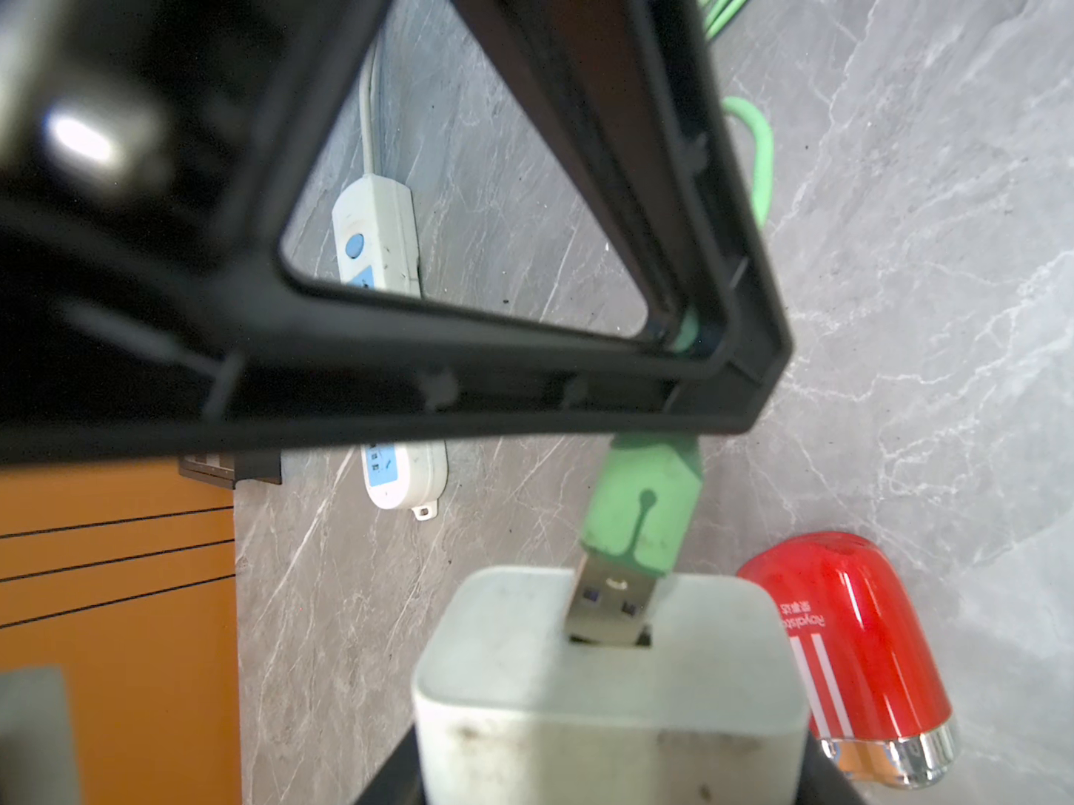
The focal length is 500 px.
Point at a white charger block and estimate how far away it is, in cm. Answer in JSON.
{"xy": [605, 692], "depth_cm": 6.6}
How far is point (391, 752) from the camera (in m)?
0.08
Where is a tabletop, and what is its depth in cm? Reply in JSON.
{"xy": [1029, 307], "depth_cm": 14.5}
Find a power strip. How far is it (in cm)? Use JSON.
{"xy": [406, 476], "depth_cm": 28.7}
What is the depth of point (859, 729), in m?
0.14
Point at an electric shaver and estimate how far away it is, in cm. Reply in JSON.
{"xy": [848, 653], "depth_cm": 14.6}
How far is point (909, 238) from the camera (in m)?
0.16
